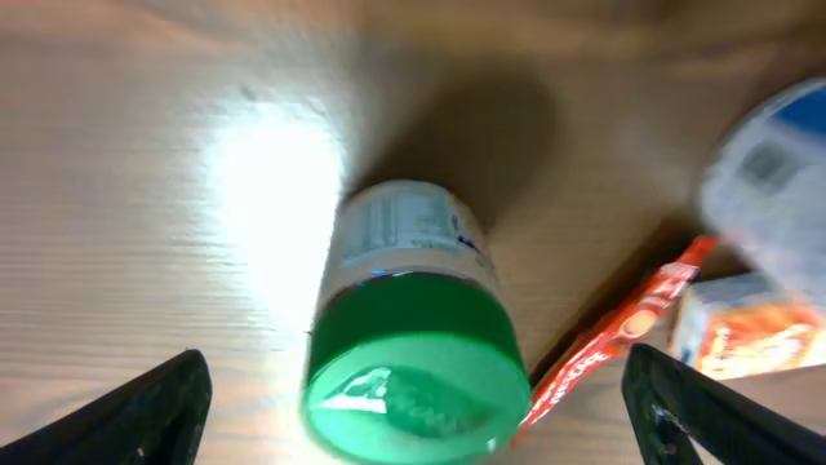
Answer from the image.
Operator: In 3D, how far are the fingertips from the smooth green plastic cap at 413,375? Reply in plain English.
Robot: The smooth green plastic cap at 413,375 is located 0.3 in from the end effector's fingertips.
